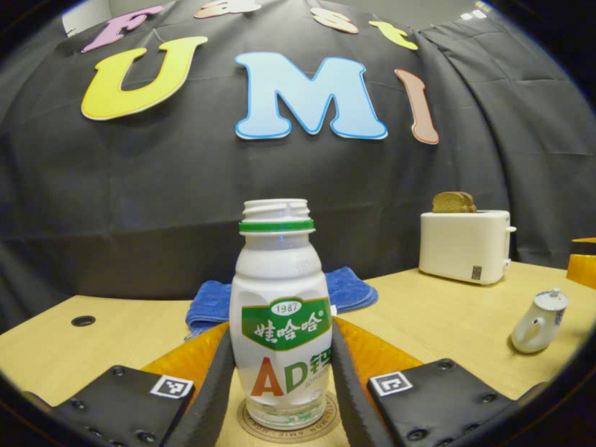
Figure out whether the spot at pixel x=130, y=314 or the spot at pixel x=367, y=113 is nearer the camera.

the spot at pixel x=130, y=314

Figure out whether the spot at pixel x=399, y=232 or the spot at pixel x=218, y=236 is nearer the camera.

the spot at pixel x=218, y=236

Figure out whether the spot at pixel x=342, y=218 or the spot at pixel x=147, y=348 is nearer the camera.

the spot at pixel x=147, y=348

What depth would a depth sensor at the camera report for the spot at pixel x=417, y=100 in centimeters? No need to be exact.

~60 centimetres

